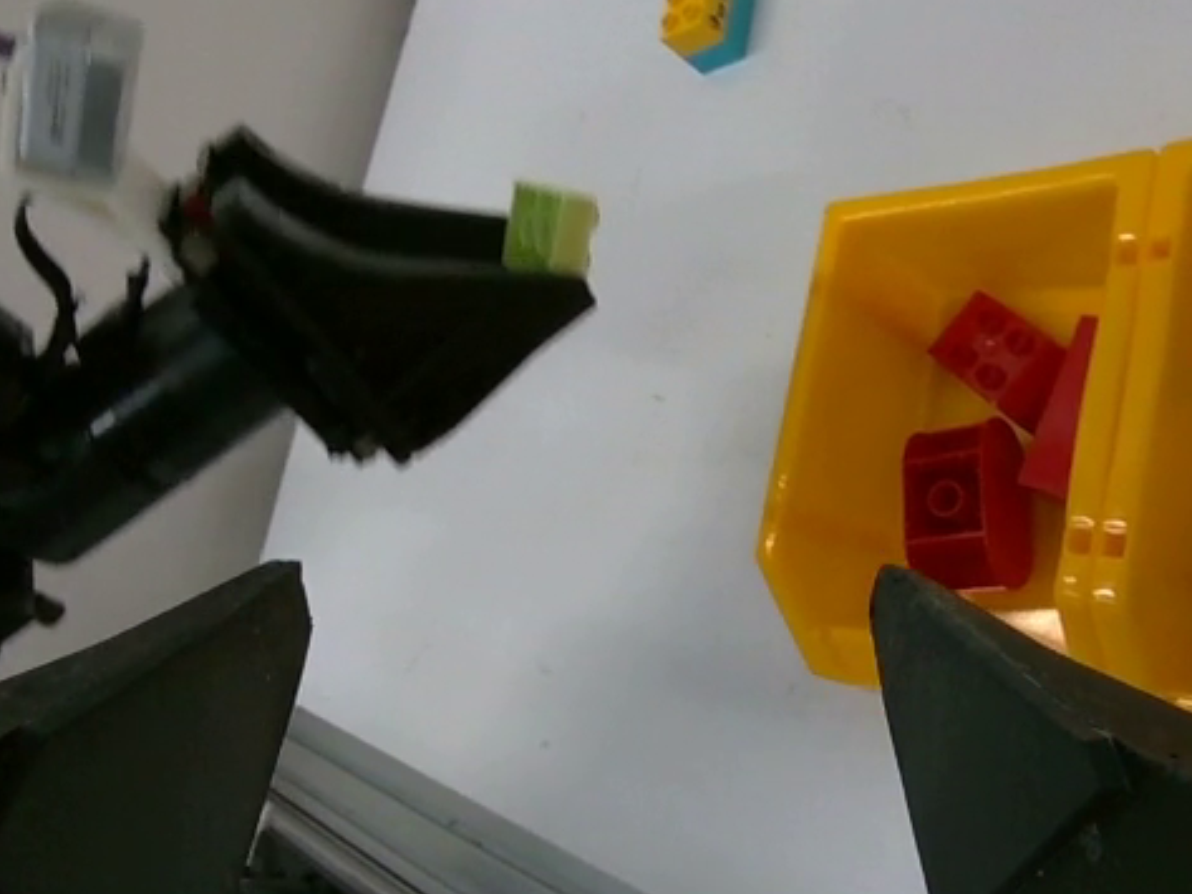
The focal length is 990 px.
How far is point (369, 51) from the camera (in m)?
0.940
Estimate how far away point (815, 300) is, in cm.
37.1
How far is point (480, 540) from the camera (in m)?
0.616
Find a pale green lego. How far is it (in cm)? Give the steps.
Position in the image: (548, 222)
Opposite edges: (543, 271), (559, 190)
Apparent span = √((559 − 543)² + (271 − 190)²) = 83 px
Physical span ≈ 2.8 cm
Distance = focal length × physical span ÷ apparent span = 990 × 2.8 ÷ 83 = 33.4 cm
